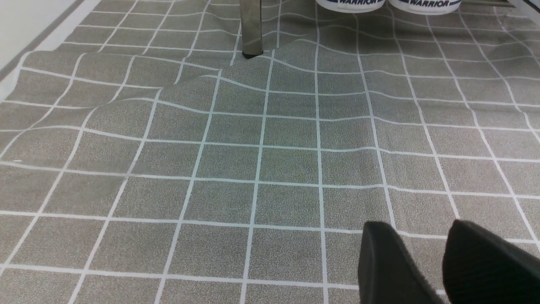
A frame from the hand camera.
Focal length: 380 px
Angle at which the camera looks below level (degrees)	42°
